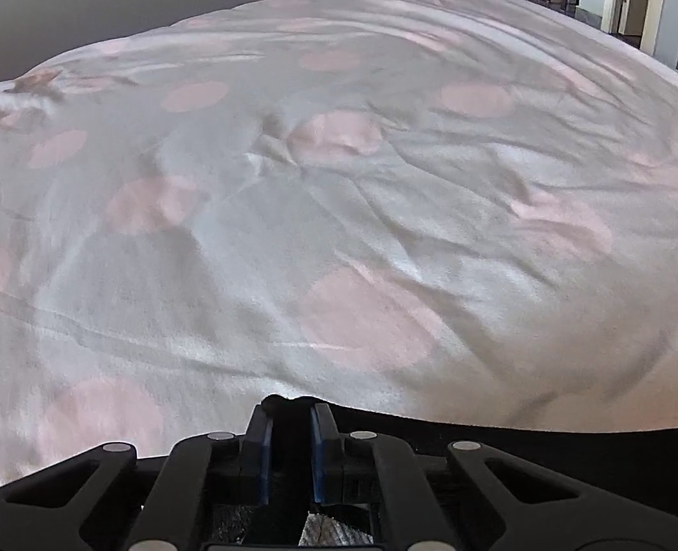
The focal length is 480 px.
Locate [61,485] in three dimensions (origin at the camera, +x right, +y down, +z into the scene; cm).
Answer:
(-5.3, 4.1, 7.4)

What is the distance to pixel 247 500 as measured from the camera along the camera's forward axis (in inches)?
3.70

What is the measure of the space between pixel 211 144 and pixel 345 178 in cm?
12.5

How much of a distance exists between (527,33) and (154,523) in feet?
2.391

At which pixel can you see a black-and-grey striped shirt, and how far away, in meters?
[577, 452], 0.171 meters

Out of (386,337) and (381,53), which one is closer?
(386,337)

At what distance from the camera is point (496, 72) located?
468 mm

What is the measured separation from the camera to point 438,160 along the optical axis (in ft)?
1.127

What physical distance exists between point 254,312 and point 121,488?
6.87 inches

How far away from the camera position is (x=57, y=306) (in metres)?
0.257

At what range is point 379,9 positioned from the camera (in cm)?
66.2

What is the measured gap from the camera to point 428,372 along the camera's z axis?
22.2 centimetres

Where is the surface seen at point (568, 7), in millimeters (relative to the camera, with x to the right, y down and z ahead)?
(1572, -1796, 2548)

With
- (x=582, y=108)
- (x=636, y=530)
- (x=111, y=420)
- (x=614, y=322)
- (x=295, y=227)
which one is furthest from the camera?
(x=582, y=108)

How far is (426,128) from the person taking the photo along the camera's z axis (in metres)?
0.378

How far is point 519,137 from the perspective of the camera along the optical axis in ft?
1.205

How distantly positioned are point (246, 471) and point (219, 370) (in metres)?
0.138

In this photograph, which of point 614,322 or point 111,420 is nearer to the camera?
point 111,420
